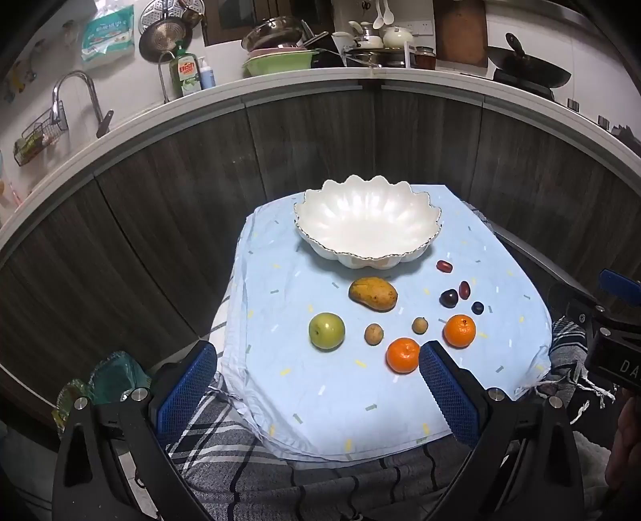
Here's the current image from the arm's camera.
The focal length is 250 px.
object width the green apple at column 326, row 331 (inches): 2
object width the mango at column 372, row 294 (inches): 2
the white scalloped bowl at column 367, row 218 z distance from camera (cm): 53
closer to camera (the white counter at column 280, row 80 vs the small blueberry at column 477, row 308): small blueberry
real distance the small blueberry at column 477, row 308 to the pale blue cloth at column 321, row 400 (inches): 11
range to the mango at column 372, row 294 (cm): 35
